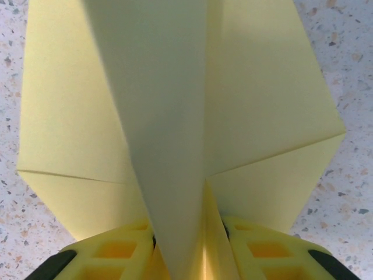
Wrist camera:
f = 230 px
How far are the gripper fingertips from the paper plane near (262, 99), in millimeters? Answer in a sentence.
From the fingertips, the distance to the paper plane near (262, 99) comes to 58 millimeters.
